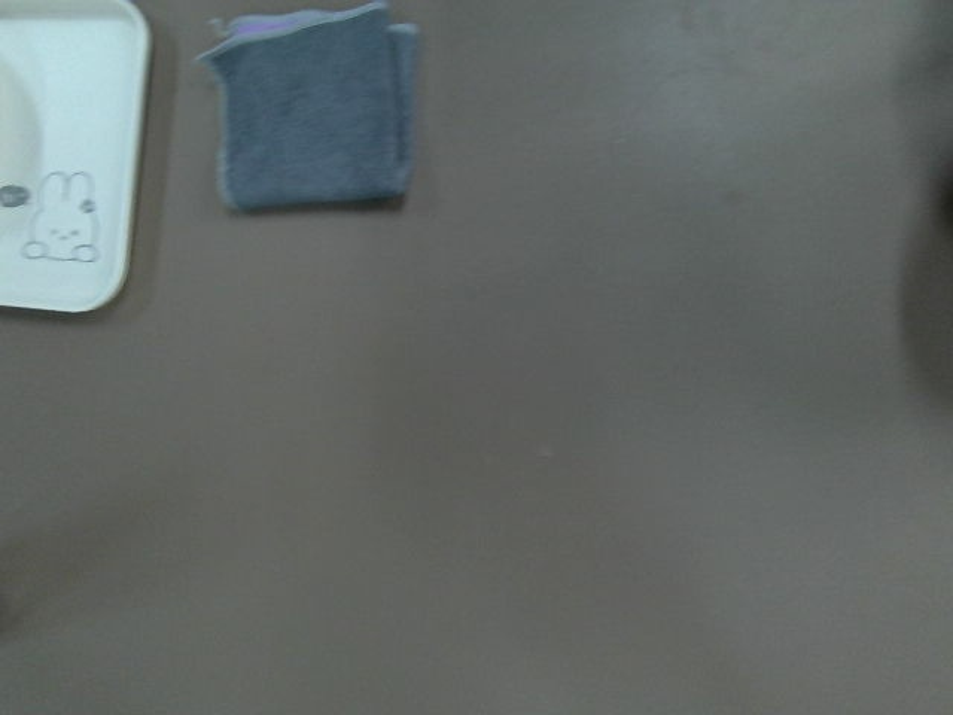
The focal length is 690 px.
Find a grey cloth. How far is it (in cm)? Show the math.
Location: (316, 82)
Edge pixels: (222, 115), (413, 97)
Apparent span = sqrt((413 - 222)**2 + (115 - 97)**2) = 192 px
Physical span ~ 13.2 cm
Depth = focal length * physical span / apparent span = 690 * 13.2 / 192 = 47.4 cm
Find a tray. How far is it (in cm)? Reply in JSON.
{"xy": [75, 55], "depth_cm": 48.9}
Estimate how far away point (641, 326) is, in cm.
40.7
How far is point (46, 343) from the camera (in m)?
0.48
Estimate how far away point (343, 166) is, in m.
0.44
